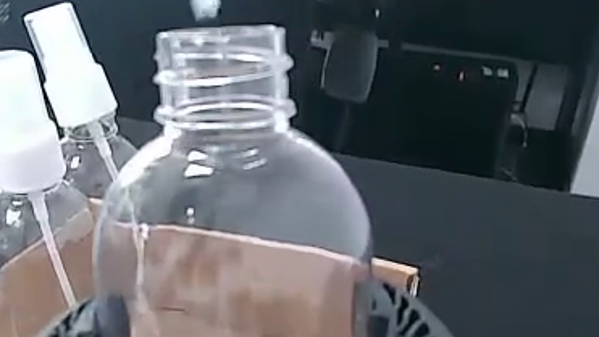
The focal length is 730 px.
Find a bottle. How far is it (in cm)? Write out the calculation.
Location: (233, 231)
Endpoints: (98, 296), (365, 299)
Span in the image = sqrt((365 - 98)**2 + (299 - 296)**2) = 267 px
Actual span ~ 4.2 cm
Distance from the camera = focal length * actual span / span in the image = 730 * 4.2 / 267 = 11.5 cm
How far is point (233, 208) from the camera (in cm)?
11.0
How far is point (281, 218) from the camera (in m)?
0.110
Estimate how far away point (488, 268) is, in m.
0.370
